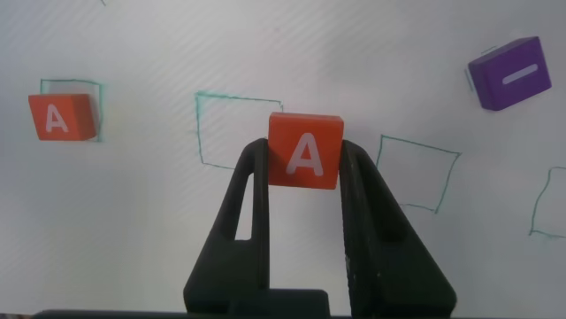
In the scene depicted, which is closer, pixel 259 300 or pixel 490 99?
pixel 259 300

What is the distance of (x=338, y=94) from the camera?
179 mm

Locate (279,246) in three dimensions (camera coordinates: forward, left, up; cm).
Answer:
(21.5, 0.1, -6.3)

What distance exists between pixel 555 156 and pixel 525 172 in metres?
0.019

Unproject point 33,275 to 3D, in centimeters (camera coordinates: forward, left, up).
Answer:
(24.2, 21.1, -9.6)

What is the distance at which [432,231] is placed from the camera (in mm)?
202

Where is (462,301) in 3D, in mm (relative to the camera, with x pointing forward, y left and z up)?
(218, -140, -107)

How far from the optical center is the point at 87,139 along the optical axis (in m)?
0.202

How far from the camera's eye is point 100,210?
21.8cm

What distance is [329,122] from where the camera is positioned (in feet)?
0.363

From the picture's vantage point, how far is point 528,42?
0.489 ft

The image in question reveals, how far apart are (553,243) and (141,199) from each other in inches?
11.63

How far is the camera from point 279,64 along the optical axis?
17.7 cm

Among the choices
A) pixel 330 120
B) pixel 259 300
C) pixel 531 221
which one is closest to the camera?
pixel 259 300

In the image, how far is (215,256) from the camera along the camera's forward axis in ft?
0.239

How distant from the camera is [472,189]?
0.191 m

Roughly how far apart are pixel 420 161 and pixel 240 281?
161mm

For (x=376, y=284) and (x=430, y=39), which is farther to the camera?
(x=430, y=39)

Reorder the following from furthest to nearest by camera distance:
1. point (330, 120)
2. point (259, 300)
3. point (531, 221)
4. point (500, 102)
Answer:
point (531, 221) > point (500, 102) > point (330, 120) > point (259, 300)

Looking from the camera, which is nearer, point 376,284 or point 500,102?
point 376,284

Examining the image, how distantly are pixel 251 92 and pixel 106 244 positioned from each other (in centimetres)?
16.8

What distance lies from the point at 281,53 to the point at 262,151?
89 mm

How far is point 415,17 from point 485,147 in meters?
0.093
